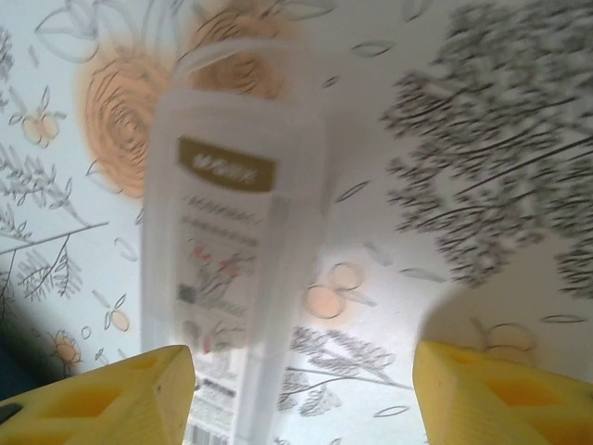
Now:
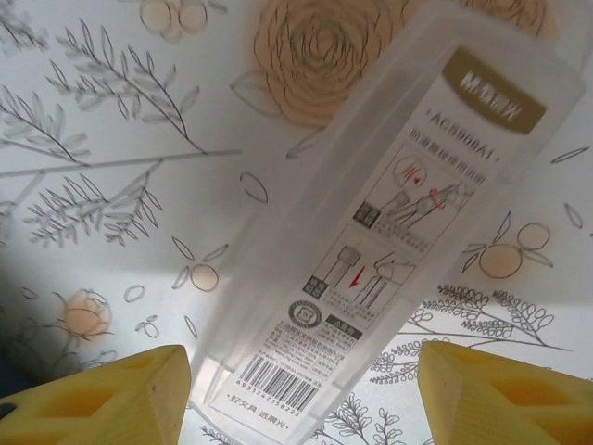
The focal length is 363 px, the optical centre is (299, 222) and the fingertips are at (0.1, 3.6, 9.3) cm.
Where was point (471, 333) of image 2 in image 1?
[319, 370]
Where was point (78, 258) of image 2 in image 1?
[50, 308]
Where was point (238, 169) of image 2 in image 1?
[111, 236]
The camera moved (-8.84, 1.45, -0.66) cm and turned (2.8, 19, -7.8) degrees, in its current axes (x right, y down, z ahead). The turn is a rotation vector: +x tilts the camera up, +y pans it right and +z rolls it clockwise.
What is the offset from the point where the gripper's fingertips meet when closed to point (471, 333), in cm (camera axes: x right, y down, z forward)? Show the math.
Same point in image 1: (319, 370)
Lens distortion: small
Corrected for the turn = (319, 370) rotated by (-2.8, -19, 7.8) degrees = (172, 392)
Shift in x = 172 - 471 = -299 px
Pixels from centre = 172 - 299 = -127 px
Depth = (focal length * move right - pixels from centre * move ahead) / shift = (363 * (-8.84) - (-127) * (-0.66)) / (-299) = (-3208.92 - 83.82) / (-299) = -3292.74 / (-299) = 11.0 cm
Right of the camera = (x - centre x) * depth / focal length = (471 - 299) * 11.0 / 363 = 5.2 cm
Down from the camera = (y - centre y) * depth / focal length = (333 - 222) * 11.0 / 363 = 3.4 cm
From the fingertips = (right, down, depth) - fingertips = (5.2, 3.4, 11.0) - (0.1, 3.6, 9.3) = (5.1, -0.2, 1.7) cm
Is that point where the fingertips would close? no
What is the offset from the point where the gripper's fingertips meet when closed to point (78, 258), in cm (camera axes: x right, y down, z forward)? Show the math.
Same point in image 1: (50, 308)
Lens distortion: small
Corrected for the turn = (50, 308) rotated by (-2.8, -19, 7.8) degrees = (-214, 306)
Shift in x = -214 - 78 = -292 px
Pixels from centre = -214 - 299 = -513 px
Depth = (focal length * move right - pixels from centre * move ahead) / shift = (363 * (-8.84) - (-513) * (-0.66)) / (-292) = (-3208.92 - 338.58) / (-292) = -3547.5 / (-292) = 12.1 cm
Right of the camera = (x - centre x) * depth / focal length = (78 - 299) * 12.1 / 363 = -7.4 cm
Down from the camera = (y - centre y) * depth / focal length = (258 - 222) * 12.1 / 363 = 1.2 cm
From the fingertips = (right, down, depth) - fingertips = (-7.4, 1.2, 12.1) - (0.1, 3.6, 9.3) = (-7.5, -2.4, 2.8) cm
Is that point where the fingertips would close? no
